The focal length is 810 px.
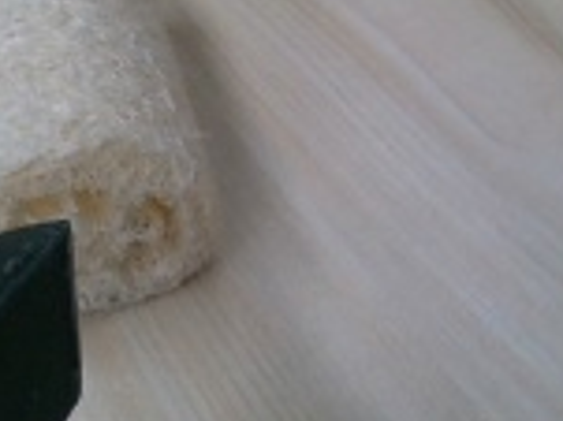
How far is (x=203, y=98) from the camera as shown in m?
0.197

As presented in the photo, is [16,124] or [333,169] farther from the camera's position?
[333,169]

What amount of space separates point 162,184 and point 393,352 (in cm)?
5.5

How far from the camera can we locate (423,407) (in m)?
0.150

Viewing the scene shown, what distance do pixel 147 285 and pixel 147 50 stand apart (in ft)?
0.151

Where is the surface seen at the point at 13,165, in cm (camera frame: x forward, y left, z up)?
(13.0, 4.2, 0.7)

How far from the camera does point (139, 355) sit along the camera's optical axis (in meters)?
0.163

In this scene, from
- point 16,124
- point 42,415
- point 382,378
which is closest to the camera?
point 42,415

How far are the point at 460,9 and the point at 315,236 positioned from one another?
0.074 metres

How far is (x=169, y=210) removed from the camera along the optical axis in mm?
147

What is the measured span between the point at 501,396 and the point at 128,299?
0.075 m

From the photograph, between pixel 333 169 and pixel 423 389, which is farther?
pixel 333 169

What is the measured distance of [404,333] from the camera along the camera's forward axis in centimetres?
15.8

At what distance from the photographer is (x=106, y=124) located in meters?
0.135

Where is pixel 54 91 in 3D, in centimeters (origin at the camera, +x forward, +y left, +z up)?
(13.8, 3.8, 2.0)

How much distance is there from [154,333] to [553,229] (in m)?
0.085

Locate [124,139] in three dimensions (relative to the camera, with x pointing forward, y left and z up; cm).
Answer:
(13.6, 2.6, 1.2)

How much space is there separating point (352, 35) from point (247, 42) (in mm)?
26

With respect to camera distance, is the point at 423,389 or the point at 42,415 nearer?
the point at 42,415

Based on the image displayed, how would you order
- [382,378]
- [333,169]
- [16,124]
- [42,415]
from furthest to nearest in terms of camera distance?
[333,169]
[382,378]
[16,124]
[42,415]

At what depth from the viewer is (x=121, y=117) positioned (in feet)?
0.454

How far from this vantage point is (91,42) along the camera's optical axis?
148mm

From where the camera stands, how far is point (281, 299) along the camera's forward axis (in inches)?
6.53
